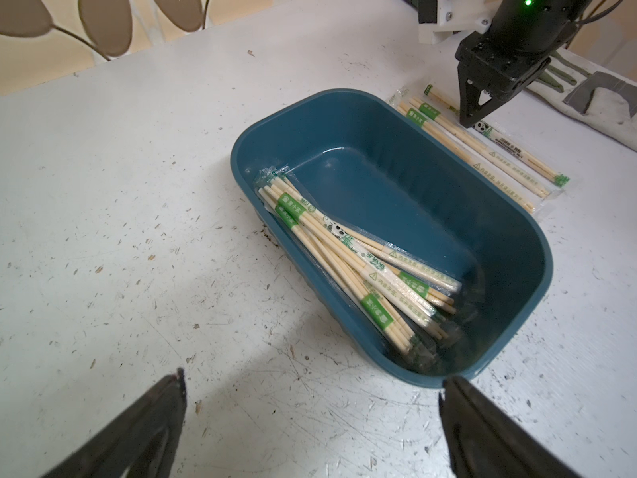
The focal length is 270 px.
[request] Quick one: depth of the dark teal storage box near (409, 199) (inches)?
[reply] I'd say 11.4 inches.
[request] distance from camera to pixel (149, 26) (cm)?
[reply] I'd estimate 44.2 centimetres.
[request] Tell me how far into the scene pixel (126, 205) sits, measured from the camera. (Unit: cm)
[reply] Estimated at 27.5 centimetres.
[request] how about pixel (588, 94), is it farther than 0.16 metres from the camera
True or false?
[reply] true
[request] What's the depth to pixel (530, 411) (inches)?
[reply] Roughly 7.9 inches.
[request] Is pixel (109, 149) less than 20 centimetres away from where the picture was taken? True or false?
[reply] false
